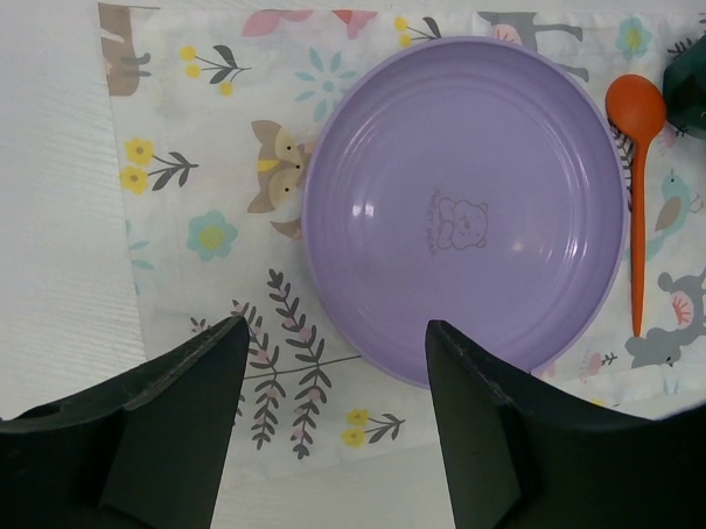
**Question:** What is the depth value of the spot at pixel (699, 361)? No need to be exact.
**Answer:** 33 centimeters

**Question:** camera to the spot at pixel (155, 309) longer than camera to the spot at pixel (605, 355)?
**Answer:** no

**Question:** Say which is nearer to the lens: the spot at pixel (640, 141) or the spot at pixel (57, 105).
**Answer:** the spot at pixel (57, 105)

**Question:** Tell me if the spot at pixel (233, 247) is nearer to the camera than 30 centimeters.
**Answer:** yes

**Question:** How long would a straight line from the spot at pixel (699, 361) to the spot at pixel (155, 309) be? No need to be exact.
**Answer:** 37 centimeters

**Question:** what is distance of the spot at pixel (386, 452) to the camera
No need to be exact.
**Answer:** 28 centimeters

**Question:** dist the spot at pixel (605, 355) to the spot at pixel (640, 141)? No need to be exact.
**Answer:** 14 centimeters

